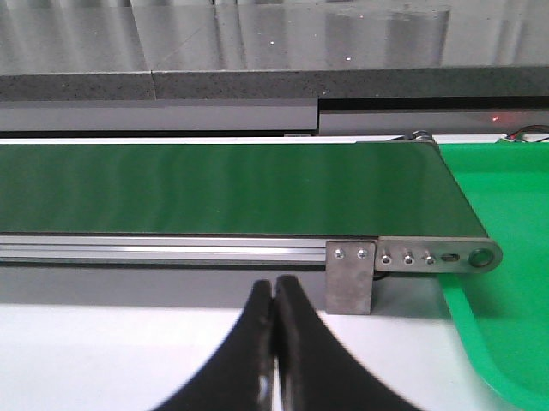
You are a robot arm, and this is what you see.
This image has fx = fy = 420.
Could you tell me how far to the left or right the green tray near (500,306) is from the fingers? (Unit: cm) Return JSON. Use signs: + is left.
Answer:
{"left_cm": -16.7}
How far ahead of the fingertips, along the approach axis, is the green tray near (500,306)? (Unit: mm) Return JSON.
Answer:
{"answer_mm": 173}
